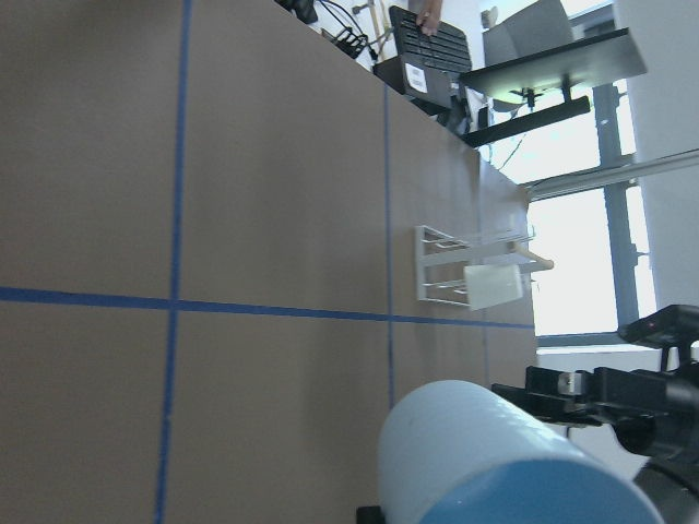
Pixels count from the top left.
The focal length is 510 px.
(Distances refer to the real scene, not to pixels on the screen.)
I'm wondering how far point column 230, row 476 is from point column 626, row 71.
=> 1.199 m.
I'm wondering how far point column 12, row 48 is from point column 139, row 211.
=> 0.154 m.
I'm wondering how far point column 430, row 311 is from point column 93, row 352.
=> 0.589 m.
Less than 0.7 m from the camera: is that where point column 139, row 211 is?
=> Yes.
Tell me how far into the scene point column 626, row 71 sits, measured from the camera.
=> 1.165 m.
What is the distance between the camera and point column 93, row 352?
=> 0.408 m.
